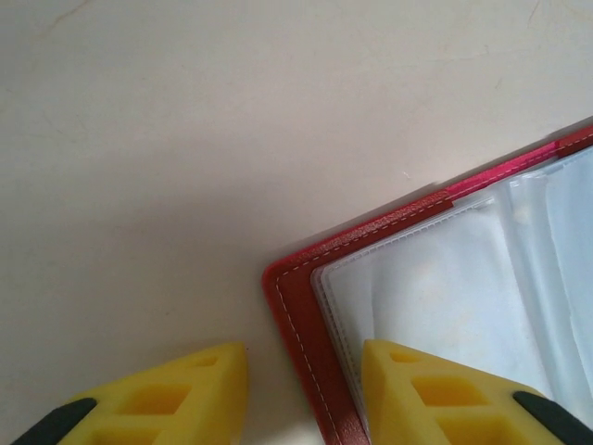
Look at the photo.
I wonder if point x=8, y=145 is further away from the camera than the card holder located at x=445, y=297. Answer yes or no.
No
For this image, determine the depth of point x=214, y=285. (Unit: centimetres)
8.9 centimetres
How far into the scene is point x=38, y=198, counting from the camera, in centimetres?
7.7 centimetres
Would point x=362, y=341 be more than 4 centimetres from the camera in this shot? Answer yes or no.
Yes
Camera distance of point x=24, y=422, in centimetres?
8.0 centimetres
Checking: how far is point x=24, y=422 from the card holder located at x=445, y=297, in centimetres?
11.0 centimetres
